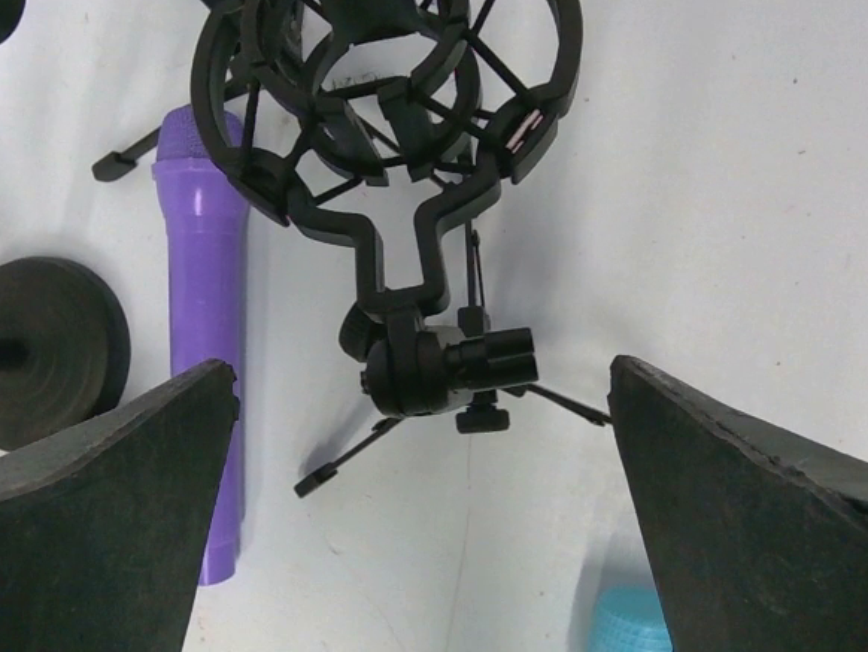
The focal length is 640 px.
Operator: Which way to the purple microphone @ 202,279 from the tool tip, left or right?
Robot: left
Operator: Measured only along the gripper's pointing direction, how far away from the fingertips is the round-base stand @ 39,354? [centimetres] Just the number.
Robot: 11.0
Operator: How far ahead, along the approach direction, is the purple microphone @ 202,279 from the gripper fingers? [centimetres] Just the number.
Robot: 12.3
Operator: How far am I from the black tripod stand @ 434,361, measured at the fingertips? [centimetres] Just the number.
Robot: 1.8
